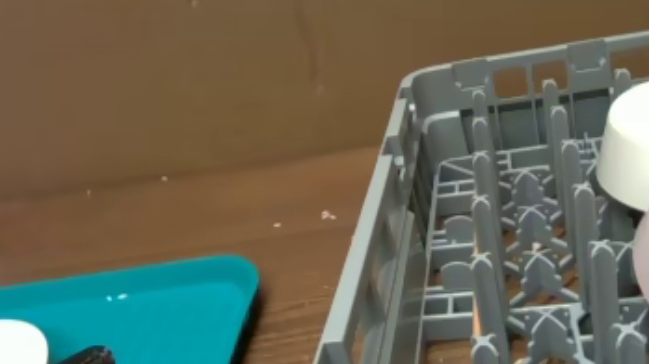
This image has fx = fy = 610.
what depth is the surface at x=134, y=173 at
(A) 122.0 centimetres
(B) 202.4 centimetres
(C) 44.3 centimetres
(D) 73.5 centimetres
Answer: (D)
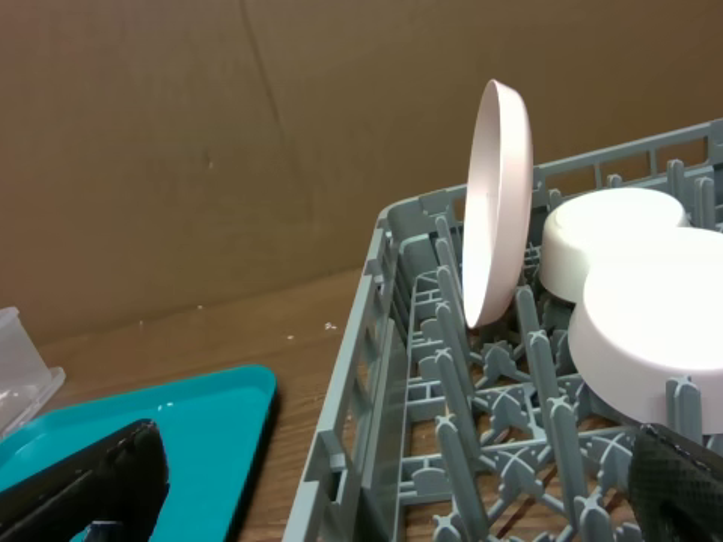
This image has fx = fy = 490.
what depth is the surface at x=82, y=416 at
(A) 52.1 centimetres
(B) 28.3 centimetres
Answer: (A)
